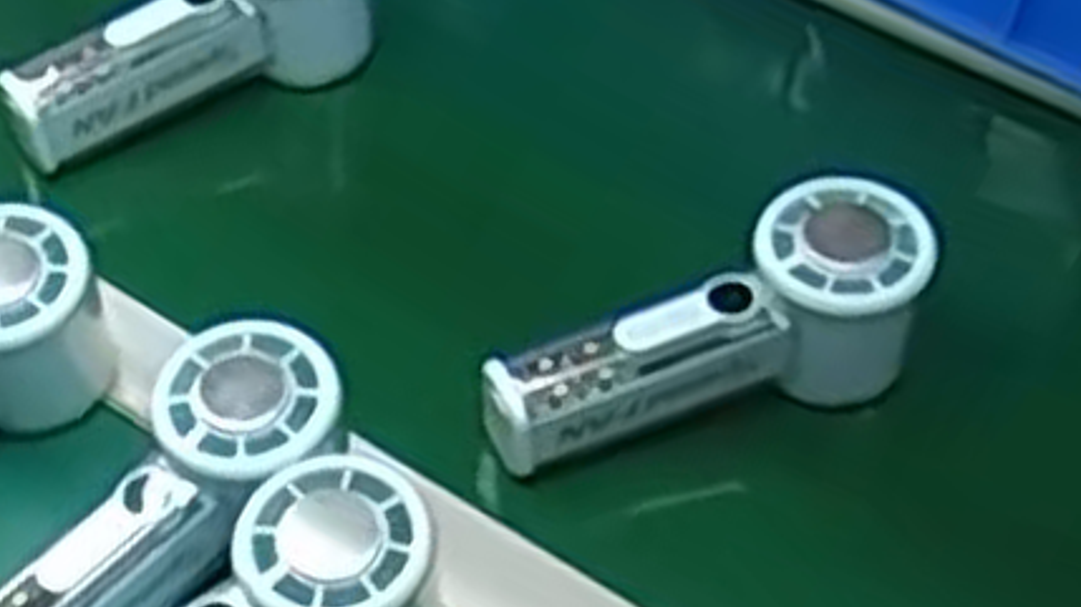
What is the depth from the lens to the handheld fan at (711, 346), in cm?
63.2
